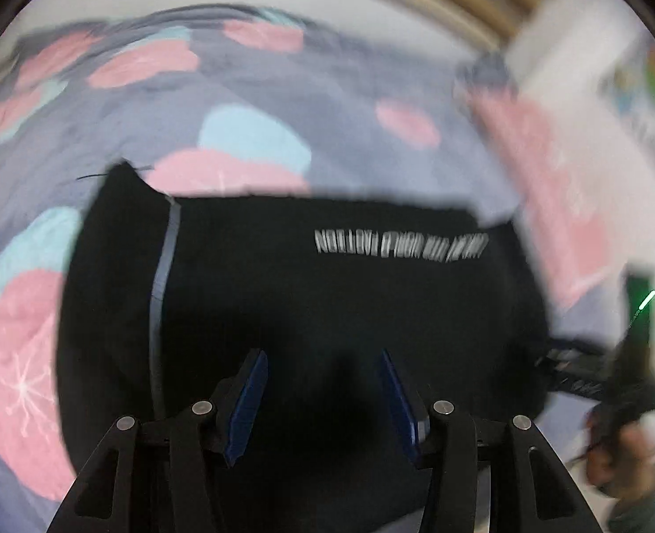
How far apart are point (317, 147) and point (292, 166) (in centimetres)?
6.5

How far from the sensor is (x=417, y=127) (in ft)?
1.698

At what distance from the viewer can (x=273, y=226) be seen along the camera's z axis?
19.9 cm

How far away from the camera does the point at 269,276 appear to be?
7.03 inches

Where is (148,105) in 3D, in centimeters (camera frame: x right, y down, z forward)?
(-27.0, -25.0, 29.4)

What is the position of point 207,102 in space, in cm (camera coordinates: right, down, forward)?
(-18.5, -25.8, 33.7)

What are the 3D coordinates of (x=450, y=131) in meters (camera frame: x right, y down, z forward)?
(0.307, -0.342, 0.574)

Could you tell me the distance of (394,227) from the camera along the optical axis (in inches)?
8.77

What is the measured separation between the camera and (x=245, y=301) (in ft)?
0.549

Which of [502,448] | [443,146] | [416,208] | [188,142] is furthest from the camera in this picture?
[443,146]

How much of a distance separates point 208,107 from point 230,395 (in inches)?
16.08

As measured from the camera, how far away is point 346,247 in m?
0.203

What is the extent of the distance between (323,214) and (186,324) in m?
0.130

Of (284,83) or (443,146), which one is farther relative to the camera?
(443,146)

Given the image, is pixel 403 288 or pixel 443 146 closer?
pixel 403 288

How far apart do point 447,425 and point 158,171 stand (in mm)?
349

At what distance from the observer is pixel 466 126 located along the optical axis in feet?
2.083

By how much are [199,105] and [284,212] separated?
28.8cm

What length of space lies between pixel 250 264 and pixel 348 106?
0.425 metres

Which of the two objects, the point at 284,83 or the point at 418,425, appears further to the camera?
the point at 284,83

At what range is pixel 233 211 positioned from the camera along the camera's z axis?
0.200 m

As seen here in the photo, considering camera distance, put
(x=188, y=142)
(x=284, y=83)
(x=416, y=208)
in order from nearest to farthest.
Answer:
(x=416, y=208)
(x=188, y=142)
(x=284, y=83)

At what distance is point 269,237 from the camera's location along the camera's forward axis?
194mm
